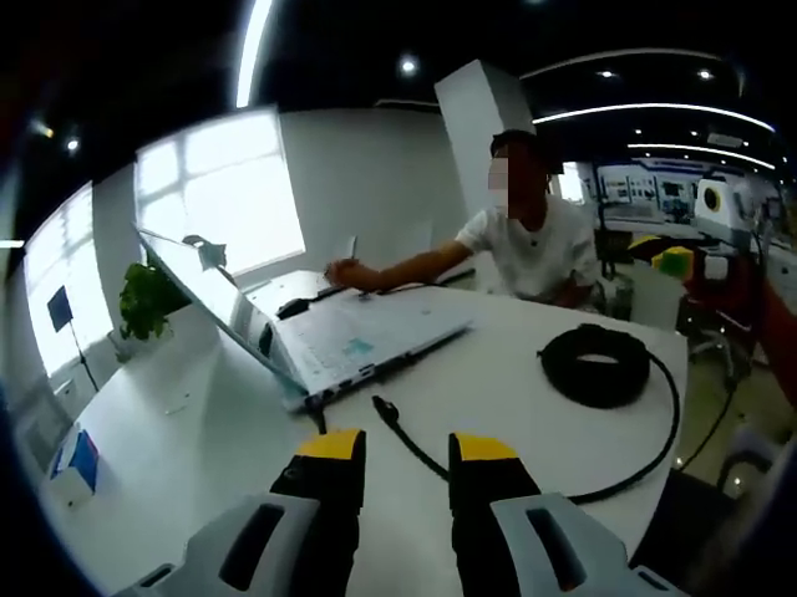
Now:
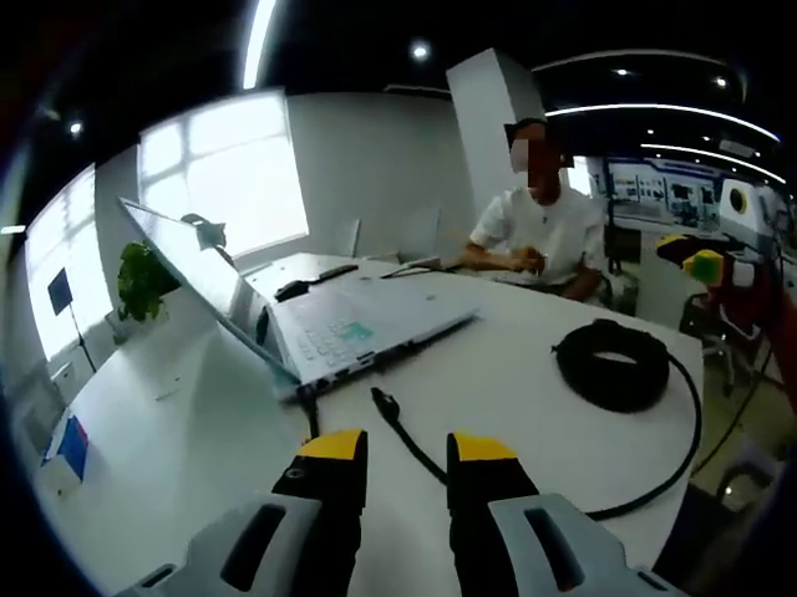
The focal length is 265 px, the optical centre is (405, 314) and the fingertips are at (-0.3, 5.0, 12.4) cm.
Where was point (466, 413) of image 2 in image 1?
[462, 416]
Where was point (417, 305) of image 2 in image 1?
[413, 319]
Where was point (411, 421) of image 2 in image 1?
[411, 425]
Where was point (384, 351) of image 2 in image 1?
[383, 363]
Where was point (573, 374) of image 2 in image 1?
[557, 376]
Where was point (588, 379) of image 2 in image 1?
[571, 380]
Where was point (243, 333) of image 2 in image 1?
[252, 350]
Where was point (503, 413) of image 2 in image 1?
[495, 414]
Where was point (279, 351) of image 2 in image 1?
[287, 365]
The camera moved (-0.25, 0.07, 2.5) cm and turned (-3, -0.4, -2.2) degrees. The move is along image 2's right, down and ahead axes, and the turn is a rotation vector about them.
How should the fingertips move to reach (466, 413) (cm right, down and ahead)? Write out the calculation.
Same point in image 1: (462, 416)
Lens distortion: small
Without the rotation = (462, 416) rotated by (3, 0.4, 2.2) degrees = (459, 403)
Parallax in y = 403 - 413 = -10 px
Pixels from centre = 403 - 314 = 89 px
Depth = (focal length · move down - pixels from centre · move ahead) / parallax = (265 · 0.07 - 89 · 2.5) / (-10) = (18.55 - 222.5) / (-10) = -203.95 / (-10) = 20.4 cm
Right of the camera ≈ 5.0 cm
Down from the camera ≈ 8.2 cm
From the fingertips = (right, down, depth) - fingertips = (5.0, 8.2, 20.4) - (-0.3, 5.0, 12.4) = (5.3, 3.2, 8.0) cm
Between the fingers? no
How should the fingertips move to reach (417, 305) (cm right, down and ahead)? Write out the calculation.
Same point in image 1: (413, 319)
Lens distortion: small
Without the rotation = (413, 319) rotated by (3, 0.4, 2.2) degrees = (415, 305)
Parallax in x = 415 - 417 = -2 px, too small to triangulate
Depth ≈ 37.7 cm
Right of the camera = (x - centre x) · depth / focal length = (417 - 405) · 37.7 / 265 = 1.7 cm
Down from the camera = (y - centre y) · depth / focal length = (305 - 314) · 37.7 / 265 = -1.3 cm
From the fingertips = (right, down, depth) - fingertips = (1.7, -1.3, 37.7) - (-0.3, 5.0, 12.4) = (2.0, -6.3, 25.3) cm
Between the fingers? no
